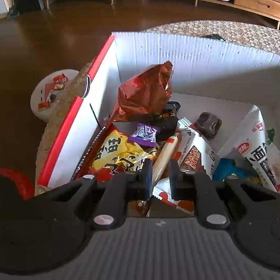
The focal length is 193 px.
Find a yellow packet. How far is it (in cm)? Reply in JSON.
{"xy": [116, 154], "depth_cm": 18.5}
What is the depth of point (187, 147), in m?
0.200
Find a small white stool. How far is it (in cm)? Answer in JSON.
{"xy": [36, 94], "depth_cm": 71.8}
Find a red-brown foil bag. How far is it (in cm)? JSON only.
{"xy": [144, 92], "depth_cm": 22.0}
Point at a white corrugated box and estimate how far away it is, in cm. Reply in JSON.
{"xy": [201, 56], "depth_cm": 25.1}
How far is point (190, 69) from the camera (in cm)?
27.2
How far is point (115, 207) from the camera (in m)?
0.066
